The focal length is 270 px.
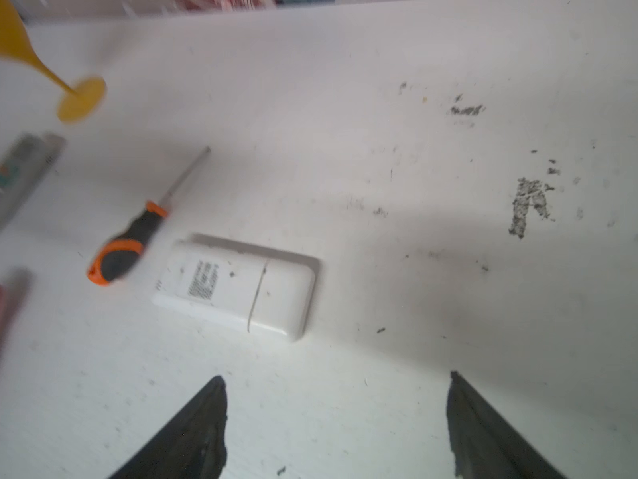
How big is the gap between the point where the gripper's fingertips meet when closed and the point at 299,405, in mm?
108

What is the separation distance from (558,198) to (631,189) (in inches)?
1.74

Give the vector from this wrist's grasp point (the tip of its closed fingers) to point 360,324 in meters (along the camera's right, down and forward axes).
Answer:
(0.024, 0.007, 0.096)

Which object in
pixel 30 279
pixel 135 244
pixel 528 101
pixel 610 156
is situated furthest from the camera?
pixel 30 279

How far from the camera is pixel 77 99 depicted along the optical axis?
0.386 metres

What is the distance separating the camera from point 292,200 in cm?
24.1

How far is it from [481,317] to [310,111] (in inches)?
8.91

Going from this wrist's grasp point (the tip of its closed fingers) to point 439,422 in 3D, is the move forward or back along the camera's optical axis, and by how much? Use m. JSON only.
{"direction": "forward", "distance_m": 0.064}

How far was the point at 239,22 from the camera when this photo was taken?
354 millimetres

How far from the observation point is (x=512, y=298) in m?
0.168

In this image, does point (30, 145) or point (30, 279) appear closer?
point (30, 279)

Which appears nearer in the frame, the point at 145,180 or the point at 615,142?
the point at 615,142

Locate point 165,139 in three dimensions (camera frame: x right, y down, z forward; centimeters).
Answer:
(-17.1, -10.6, 31.4)

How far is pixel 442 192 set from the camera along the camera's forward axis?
0.204 meters

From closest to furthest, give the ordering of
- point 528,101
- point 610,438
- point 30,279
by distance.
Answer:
point 610,438 → point 528,101 → point 30,279

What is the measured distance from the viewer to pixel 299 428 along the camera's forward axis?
0.592ft

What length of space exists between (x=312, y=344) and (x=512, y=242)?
0.514 ft

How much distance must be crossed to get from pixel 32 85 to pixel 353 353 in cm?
60.6

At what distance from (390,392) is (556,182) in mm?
183

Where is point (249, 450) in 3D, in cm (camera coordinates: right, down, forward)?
(-4.6, 13.2, 18.5)

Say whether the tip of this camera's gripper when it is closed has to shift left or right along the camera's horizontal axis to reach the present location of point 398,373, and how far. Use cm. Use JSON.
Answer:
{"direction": "right", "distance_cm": 4.7}

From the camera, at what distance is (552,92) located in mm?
205

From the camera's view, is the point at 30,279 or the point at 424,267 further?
the point at 30,279

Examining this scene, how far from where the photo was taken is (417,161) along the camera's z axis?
0.219 metres

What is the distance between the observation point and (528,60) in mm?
221

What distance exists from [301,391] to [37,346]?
0.254m

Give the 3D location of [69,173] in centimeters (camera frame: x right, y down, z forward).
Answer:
(-29.6, -7.5, 34.1)
